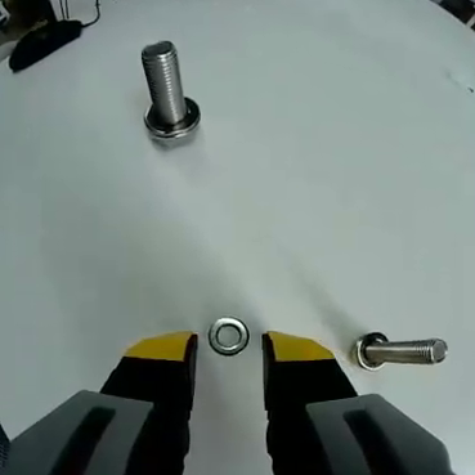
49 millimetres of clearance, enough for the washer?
Yes.
